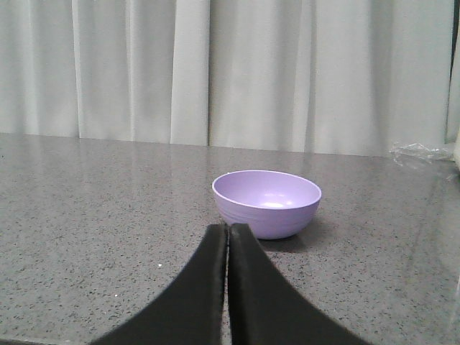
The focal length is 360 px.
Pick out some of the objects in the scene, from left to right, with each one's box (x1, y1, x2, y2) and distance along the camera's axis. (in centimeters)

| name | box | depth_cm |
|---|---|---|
| white curtain | [0, 0, 460, 155] | 81.3 |
| purple plastic bowl | [212, 170, 321, 239] | 48.5 |
| clear plastic bag | [390, 142, 459, 180] | 81.0 |

